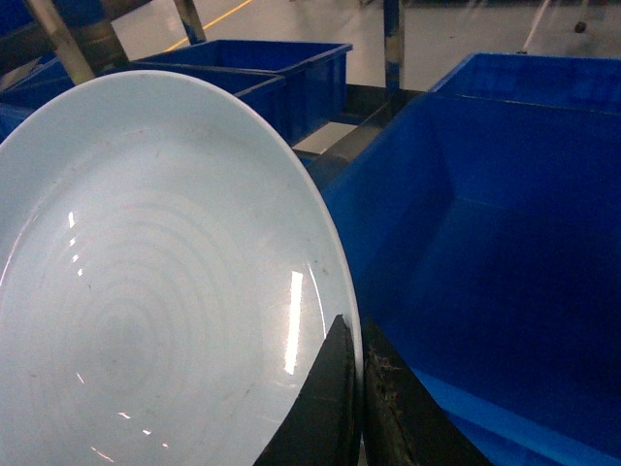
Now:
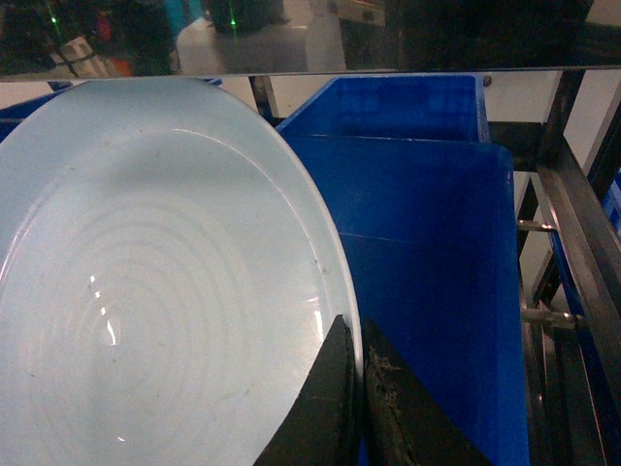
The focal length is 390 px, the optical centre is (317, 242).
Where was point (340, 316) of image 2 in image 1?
on the gripper
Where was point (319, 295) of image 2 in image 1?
moved
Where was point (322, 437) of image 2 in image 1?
on the gripper
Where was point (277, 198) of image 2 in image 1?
moved
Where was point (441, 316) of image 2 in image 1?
[596, 296]
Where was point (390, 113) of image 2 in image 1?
[527, 95]
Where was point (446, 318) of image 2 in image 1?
[602, 299]
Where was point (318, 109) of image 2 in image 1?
[459, 81]
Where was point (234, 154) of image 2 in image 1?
moved
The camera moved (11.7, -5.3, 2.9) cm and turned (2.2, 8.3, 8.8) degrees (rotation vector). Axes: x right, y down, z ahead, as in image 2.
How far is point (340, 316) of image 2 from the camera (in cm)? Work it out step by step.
Same point in image 1: it moves with the camera, so can't triangulate
Depth: about 9.0 cm
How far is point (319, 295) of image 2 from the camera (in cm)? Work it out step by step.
Same point in image 1: it moved, so can't triangulate
Depth: about 10.3 cm
